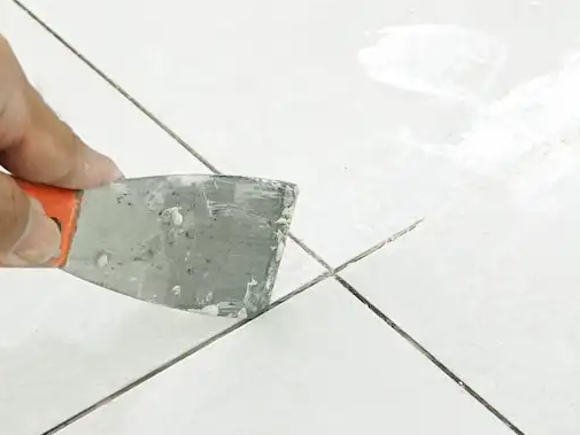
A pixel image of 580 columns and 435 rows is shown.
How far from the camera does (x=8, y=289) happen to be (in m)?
0.79

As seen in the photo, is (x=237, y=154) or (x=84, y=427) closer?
(x=84, y=427)

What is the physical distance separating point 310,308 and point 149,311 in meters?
0.10

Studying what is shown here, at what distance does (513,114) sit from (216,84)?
0.68ft

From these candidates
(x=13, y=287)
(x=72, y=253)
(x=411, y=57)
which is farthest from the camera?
(x=411, y=57)

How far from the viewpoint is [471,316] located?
759mm

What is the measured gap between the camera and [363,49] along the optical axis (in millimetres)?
942

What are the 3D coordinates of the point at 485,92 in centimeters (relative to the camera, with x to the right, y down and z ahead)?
(13, -9, 91)

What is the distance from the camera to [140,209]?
659mm

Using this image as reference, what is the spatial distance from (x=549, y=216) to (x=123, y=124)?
0.29m

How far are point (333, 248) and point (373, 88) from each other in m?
0.16

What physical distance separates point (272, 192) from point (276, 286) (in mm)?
99

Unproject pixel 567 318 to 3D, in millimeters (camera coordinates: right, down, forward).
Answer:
(157, 57, 756)

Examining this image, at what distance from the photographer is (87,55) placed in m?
0.95

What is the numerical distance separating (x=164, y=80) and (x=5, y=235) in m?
0.36

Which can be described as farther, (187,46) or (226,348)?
(187,46)

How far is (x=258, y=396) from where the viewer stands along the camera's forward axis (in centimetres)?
72

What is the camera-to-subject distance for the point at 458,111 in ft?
2.93

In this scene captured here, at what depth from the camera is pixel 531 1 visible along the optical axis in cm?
98

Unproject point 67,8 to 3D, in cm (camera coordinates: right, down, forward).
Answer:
(-17, -16, 100)

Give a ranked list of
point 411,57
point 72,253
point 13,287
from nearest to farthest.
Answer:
point 72,253 → point 13,287 → point 411,57

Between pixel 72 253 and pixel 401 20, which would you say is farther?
pixel 401 20

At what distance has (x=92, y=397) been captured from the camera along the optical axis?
72 centimetres
